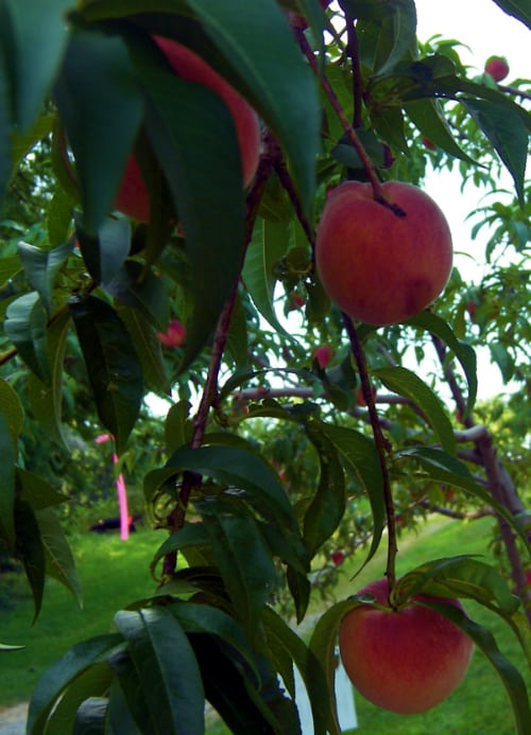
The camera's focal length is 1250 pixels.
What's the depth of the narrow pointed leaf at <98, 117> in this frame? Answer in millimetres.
436 mm
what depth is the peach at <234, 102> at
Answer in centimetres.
56.9 cm
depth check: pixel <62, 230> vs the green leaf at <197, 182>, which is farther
pixel <62, 230>
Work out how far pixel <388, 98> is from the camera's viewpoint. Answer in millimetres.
840 mm
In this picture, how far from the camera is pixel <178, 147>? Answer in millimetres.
468 mm
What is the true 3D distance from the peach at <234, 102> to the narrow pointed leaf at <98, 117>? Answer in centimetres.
14.3 cm
